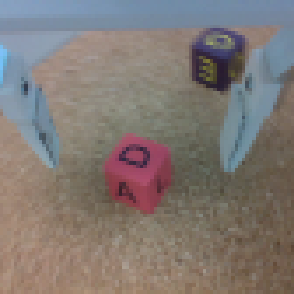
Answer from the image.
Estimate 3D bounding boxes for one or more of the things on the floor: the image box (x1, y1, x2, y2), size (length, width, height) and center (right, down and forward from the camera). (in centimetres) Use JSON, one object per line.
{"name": "red letter cube", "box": [105, 133, 172, 214], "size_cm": [3.6, 3.6, 3.4], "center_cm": [-0.5, 1.9, 25.1]}

